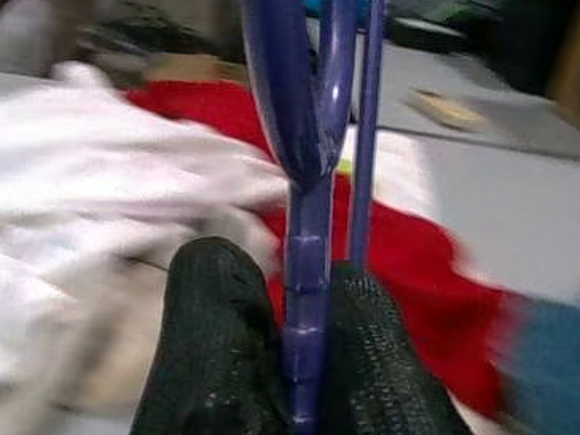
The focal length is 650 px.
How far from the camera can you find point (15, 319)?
0.802 feet

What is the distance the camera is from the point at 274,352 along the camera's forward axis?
7.1 cm

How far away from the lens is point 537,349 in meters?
0.311

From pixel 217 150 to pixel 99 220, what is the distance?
0.128 meters

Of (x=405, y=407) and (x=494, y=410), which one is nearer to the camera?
(x=405, y=407)

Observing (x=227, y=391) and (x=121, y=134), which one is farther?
(x=121, y=134)

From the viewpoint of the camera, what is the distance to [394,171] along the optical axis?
66.7 cm

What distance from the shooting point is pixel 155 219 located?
345 millimetres

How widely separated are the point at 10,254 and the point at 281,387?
0.785 feet

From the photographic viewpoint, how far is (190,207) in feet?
1.194

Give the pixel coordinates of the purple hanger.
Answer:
(300,90)

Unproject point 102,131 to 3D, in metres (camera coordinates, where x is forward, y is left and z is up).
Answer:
(0.376, 0.111, 0.051)

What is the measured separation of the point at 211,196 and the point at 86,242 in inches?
3.82

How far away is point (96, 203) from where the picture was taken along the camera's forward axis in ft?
1.050

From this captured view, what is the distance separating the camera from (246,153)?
0.439 meters

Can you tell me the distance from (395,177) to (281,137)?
598 millimetres

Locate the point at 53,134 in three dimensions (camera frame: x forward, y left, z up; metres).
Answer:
(0.358, 0.134, 0.047)

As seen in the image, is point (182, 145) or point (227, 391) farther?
point (182, 145)
